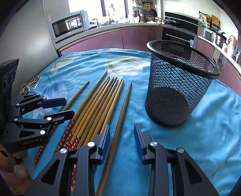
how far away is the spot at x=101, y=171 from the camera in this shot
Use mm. Its depth is about 93 mm.
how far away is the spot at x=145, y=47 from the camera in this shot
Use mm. Its depth is about 1437 mm.
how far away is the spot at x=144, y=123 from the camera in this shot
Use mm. Its depth is about 131 mm.
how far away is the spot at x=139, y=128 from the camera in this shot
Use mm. Its depth is about 108 mm.
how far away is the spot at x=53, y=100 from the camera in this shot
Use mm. Its depth is about 146 mm.
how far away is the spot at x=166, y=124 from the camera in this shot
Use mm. Its depth is about 120 mm.
